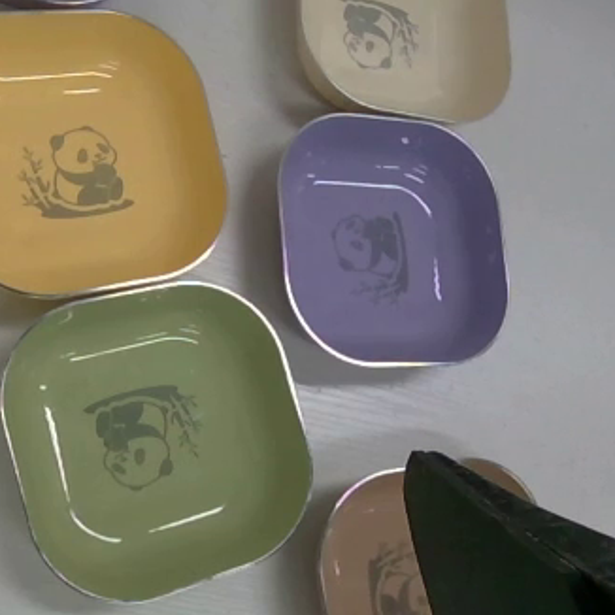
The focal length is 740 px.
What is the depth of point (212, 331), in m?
0.387
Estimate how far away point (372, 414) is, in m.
0.425
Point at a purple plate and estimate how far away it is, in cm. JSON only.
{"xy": [393, 255], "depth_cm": 44.3}
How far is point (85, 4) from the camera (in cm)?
37.2
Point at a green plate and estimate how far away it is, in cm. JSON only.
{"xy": [151, 410], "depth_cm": 38.1}
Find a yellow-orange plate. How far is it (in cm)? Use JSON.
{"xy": [70, 136], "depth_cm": 38.7}
